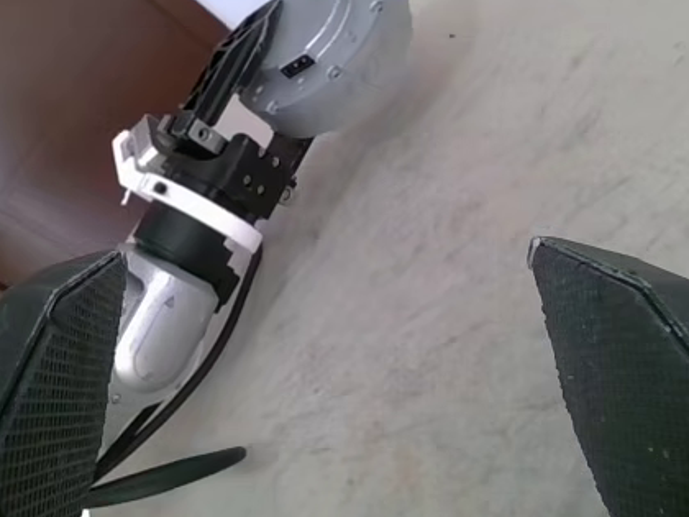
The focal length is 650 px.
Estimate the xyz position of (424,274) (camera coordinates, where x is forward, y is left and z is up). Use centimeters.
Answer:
(27.2, -3.2, -0.6)

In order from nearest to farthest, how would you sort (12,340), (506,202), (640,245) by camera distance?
(12,340), (640,245), (506,202)

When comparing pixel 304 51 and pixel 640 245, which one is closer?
pixel 640 245

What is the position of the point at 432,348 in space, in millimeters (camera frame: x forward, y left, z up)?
(244, -31, -33)

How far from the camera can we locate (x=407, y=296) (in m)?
0.27

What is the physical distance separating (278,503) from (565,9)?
0.802 ft

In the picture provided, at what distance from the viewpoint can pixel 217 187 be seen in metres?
0.31

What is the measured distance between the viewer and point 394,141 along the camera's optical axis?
0.35 metres

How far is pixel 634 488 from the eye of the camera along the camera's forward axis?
81 mm

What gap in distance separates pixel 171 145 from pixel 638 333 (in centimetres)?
26.4

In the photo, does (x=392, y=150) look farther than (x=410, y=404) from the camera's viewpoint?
Yes

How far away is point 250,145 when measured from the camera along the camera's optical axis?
31.4cm

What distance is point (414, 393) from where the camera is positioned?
23.9cm

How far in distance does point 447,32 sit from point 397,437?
0.23 meters

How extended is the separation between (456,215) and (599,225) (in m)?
0.07

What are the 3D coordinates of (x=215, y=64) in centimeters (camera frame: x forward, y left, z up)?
(31.3, 6.4, 9.7)

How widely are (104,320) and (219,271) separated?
0.25m

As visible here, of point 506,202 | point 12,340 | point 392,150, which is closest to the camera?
point 12,340

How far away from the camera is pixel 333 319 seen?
1.005ft

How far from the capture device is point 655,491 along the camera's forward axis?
0.08 metres

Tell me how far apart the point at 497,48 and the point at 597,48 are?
6.2 centimetres

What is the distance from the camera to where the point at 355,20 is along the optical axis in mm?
289
